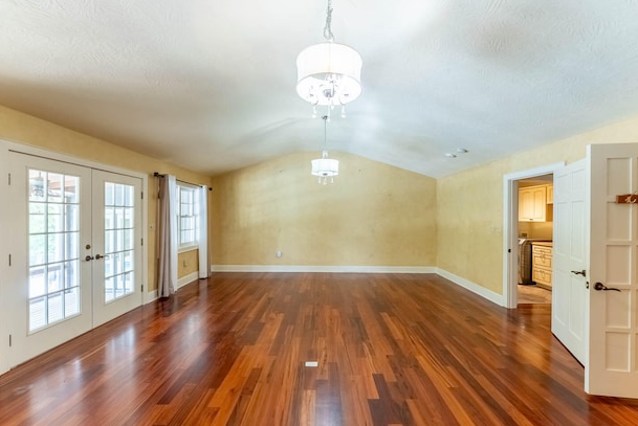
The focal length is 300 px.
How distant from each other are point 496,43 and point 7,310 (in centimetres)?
474

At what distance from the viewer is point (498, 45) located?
2.14 m

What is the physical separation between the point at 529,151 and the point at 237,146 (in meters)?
4.72

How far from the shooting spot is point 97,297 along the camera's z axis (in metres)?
3.94

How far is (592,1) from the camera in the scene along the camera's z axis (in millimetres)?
1647

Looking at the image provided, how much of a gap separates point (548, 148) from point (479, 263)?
247cm

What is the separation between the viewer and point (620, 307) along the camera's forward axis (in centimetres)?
227

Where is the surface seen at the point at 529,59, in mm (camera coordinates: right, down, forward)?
(1589, -1157, 2216)

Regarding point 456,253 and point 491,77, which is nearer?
point 491,77

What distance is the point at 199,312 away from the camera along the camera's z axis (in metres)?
4.48

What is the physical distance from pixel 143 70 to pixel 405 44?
2151 mm

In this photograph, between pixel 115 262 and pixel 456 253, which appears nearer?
pixel 115 262

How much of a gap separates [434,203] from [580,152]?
439 cm

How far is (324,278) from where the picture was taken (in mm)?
6856

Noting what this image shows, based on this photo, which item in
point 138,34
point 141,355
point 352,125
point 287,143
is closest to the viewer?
point 138,34

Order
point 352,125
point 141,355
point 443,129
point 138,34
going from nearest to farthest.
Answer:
point 138,34 < point 141,355 < point 443,129 < point 352,125

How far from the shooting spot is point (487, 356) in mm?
2990

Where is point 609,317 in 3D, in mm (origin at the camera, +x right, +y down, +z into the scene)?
(2299, 831, 2280)

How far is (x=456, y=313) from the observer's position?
172 inches

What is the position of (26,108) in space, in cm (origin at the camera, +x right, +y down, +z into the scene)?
(-277, -99, 289)

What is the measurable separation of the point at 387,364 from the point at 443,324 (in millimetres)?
1470

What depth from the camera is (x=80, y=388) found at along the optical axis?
249 cm
